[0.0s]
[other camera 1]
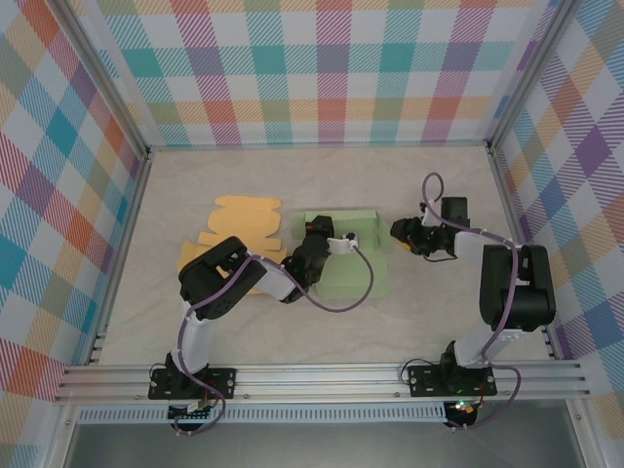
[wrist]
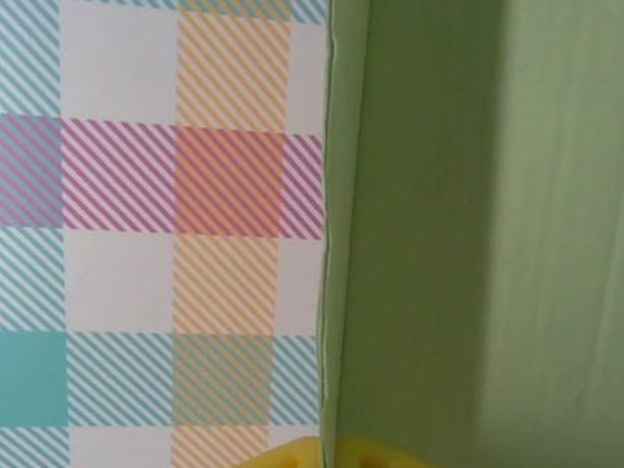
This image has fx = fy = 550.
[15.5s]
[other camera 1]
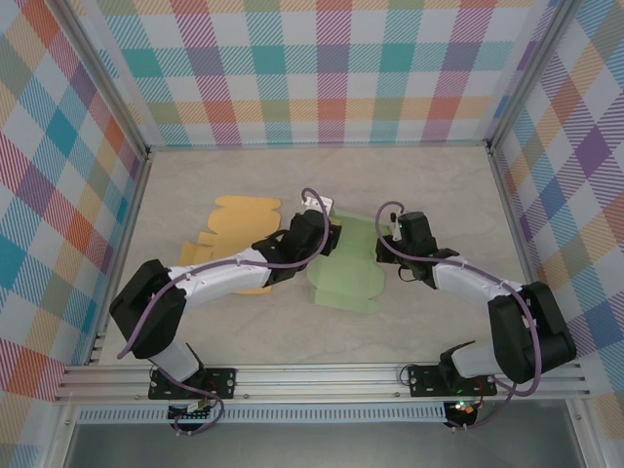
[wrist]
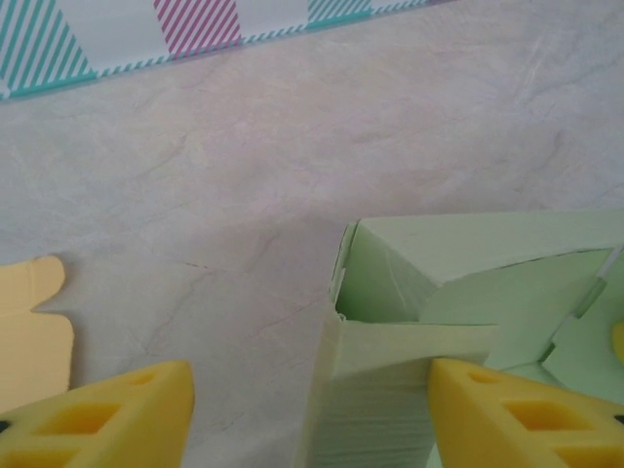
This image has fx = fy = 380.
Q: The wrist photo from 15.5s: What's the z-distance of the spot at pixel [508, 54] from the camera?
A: About 0.420 m
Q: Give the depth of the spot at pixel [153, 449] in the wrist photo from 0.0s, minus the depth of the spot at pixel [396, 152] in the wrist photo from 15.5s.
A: 0.140 m
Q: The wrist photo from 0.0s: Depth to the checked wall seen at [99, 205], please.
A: About 0.446 m
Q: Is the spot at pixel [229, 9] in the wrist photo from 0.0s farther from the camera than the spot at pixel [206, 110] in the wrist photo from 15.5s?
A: Yes
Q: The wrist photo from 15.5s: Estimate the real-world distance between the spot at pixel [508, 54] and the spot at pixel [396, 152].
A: About 0.206 m
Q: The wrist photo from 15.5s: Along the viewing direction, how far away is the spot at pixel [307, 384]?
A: About 0.236 m
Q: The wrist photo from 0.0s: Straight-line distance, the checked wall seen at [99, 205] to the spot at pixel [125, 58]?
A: About 0.117 m
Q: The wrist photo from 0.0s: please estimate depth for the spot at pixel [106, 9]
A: About 0.425 m
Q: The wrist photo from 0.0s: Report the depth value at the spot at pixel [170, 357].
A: About 0.471 m
